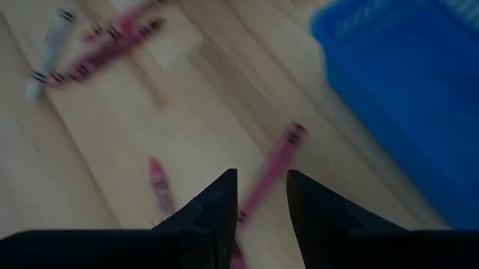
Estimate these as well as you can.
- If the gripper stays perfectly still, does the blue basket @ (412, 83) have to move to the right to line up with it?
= no
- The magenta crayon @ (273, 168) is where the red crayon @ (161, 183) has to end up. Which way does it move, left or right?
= right
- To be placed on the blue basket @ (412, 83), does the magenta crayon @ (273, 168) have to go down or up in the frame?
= up
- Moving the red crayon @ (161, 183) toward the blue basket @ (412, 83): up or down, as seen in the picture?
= up
